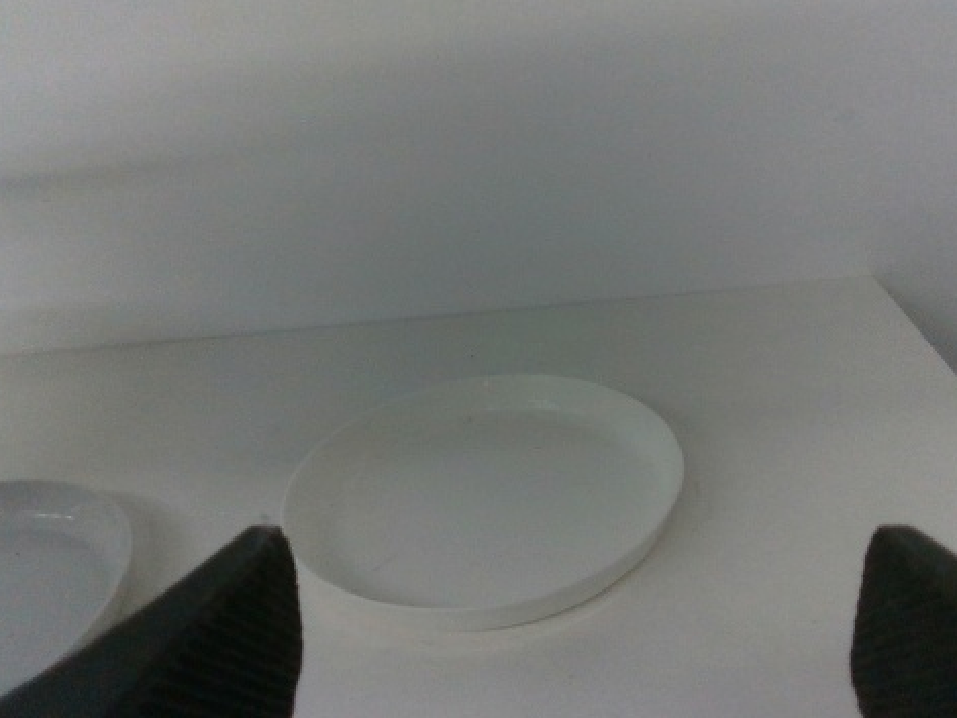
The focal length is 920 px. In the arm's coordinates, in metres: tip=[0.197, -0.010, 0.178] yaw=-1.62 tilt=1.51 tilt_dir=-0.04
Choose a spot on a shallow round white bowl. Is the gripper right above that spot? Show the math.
Shallow round white bowl: at (486, 490)
Where the gripper would land: below the image
Offset right in the image ≈ -0.045 m
Offset up in the image ≈ 0.290 m
Image right, in the arm's axes = (cos(yaw), sin(yaw)) = (cos(-1.62), sin(-1.62)) = (-0.049, -0.999)
Image up, in the arm's axes = (-sin(yaw), cos(yaw)) = (0.999, -0.049)
Move = offset right × image right + offset up × image up = -0.045 × (-0.049, -0.999) + 0.290 × (0.999, -0.049) = (0.292, 0.031) m
Target = tip + move = (0.197, -0.010) + (0.292, 0.031) = (0.489, 0.021) m
Length of the move = √(0.292² + 0.031²) = 0.294 m
Lined up (within 0.02 m)? 0.294 ≥ 0.02, so no
